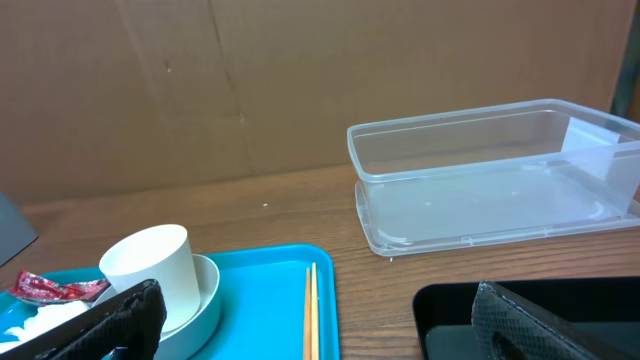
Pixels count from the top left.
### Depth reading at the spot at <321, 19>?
The spot at <321, 19> sits about 20.4 in away.

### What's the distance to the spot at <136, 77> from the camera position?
About 22.2 in.

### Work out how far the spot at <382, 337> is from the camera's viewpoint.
It's about 11.2 in away.

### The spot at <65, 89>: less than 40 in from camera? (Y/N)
Y

